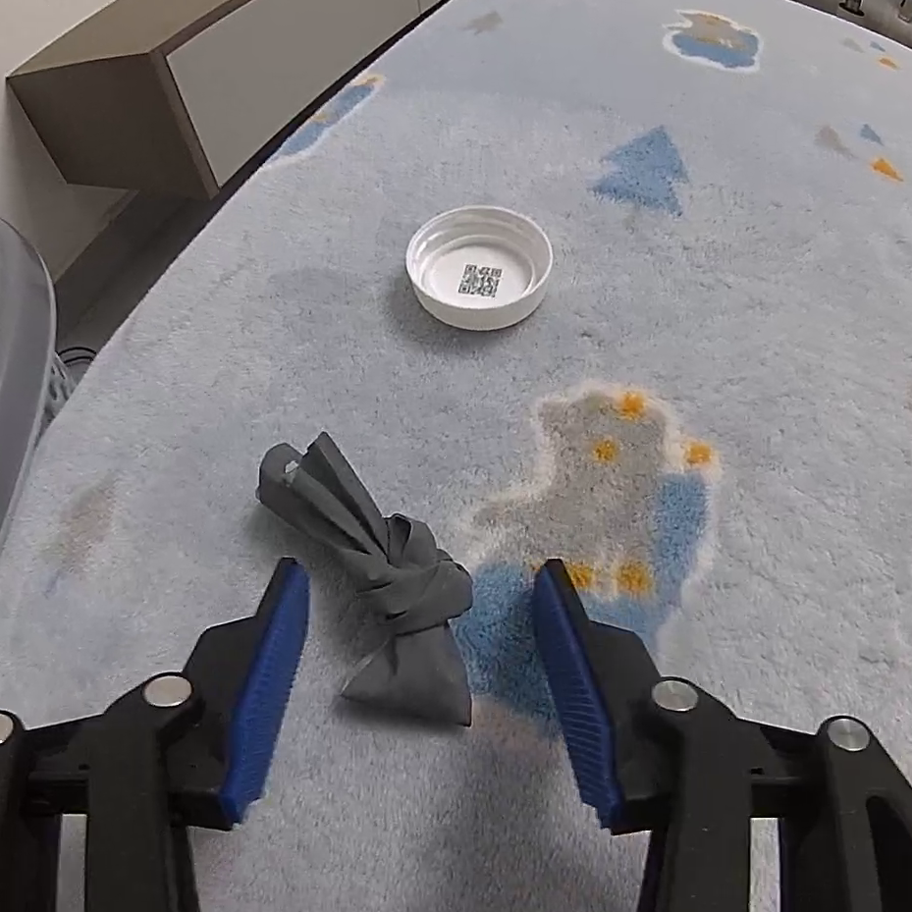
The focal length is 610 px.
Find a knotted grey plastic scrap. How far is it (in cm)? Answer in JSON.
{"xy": [405, 578], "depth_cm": 11.0}
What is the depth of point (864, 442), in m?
0.130
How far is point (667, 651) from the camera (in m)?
0.114
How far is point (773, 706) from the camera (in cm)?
10.4
